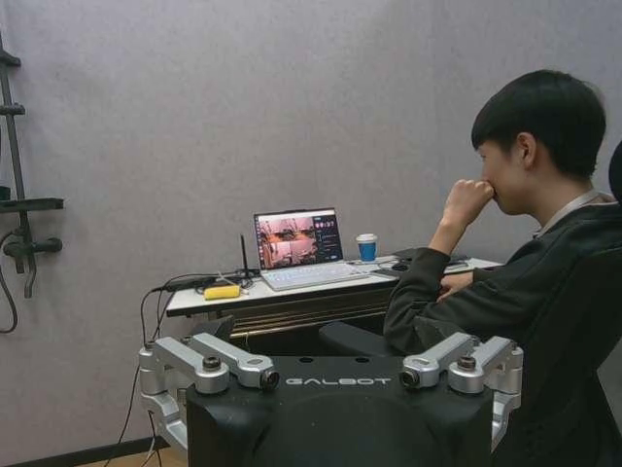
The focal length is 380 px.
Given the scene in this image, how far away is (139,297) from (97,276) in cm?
18.7

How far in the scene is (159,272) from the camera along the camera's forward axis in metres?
1.625

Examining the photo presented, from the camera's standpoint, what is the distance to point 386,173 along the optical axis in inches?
71.49

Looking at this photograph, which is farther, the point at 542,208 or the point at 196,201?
the point at 196,201

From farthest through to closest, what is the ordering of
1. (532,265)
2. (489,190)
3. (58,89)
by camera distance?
(58,89)
(489,190)
(532,265)

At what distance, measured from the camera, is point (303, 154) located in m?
1.725

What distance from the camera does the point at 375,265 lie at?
1538 millimetres

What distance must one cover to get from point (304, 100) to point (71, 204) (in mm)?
1080

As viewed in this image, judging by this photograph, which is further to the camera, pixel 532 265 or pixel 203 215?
pixel 203 215

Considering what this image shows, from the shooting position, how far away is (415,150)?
1841mm

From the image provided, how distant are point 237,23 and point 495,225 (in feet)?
4.512

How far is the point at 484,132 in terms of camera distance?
0.709 m

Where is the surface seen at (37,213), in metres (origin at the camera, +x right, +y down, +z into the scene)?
(-1.079, -0.092, 1.508)

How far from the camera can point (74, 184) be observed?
5.025 feet

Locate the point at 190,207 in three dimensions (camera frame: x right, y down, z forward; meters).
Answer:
(-0.502, -0.124, 1.634)

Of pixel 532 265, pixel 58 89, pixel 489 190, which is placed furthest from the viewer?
pixel 58 89

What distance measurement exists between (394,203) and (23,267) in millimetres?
1569

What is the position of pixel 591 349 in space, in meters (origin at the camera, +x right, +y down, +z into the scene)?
(0.467, 0.186, 0.617)

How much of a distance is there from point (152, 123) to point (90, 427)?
1319 mm

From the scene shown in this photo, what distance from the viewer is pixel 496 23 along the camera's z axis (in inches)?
55.53

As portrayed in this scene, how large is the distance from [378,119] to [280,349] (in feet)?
3.769

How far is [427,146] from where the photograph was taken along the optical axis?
1.852 metres

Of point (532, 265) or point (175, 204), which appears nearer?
point (532, 265)
